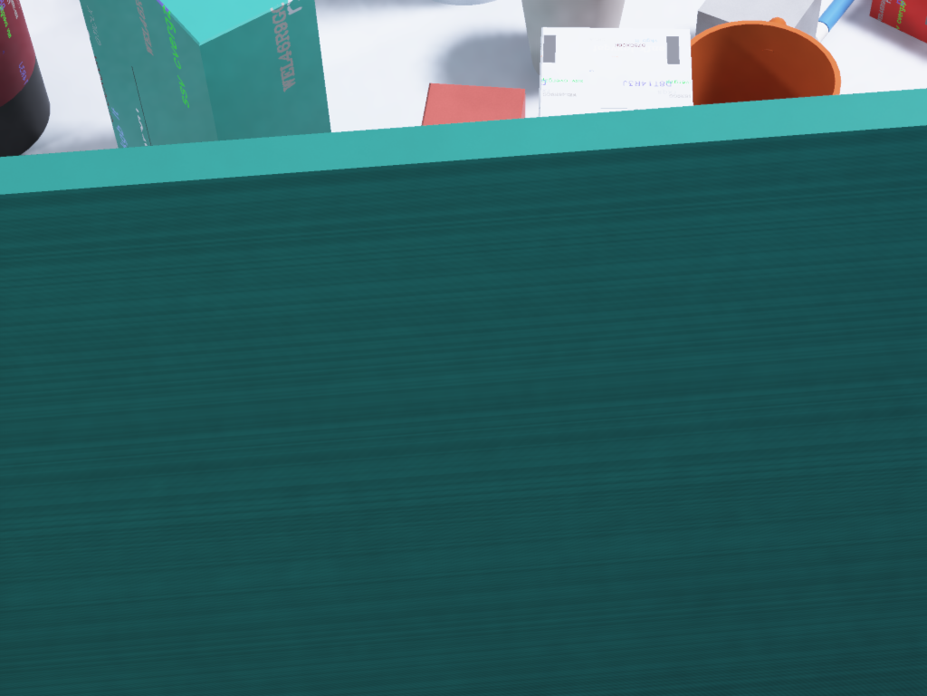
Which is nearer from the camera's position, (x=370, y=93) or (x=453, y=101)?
(x=453, y=101)

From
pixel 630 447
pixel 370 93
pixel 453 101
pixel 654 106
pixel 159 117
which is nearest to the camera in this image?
pixel 654 106

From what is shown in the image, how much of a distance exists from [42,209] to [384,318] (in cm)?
15.1

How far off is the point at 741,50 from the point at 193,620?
41.5 centimetres

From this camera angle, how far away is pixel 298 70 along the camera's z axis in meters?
0.828

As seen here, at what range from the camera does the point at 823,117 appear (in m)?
0.684

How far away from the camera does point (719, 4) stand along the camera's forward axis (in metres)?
0.992

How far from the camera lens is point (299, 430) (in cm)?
80.6

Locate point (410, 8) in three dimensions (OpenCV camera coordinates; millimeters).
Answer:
(-32, -207, 1078)

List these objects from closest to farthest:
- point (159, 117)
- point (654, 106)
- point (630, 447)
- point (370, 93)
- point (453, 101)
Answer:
point (654, 106) → point (630, 447) → point (159, 117) → point (453, 101) → point (370, 93)

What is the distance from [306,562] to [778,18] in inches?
14.78

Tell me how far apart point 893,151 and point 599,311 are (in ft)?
0.462

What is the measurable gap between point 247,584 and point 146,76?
0.262 meters

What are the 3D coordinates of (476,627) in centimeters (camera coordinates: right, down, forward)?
(0.7, 15.2, 96.2)

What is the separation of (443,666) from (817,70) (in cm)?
38.5

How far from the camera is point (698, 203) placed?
0.705m

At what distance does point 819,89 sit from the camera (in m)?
0.910

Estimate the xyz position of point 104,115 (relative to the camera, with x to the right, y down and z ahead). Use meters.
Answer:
(-0.209, -0.135, 1.029)

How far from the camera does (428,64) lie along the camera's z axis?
104.7cm

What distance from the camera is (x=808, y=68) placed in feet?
2.989

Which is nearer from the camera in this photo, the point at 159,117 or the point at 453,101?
the point at 159,117

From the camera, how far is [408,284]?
731 mm
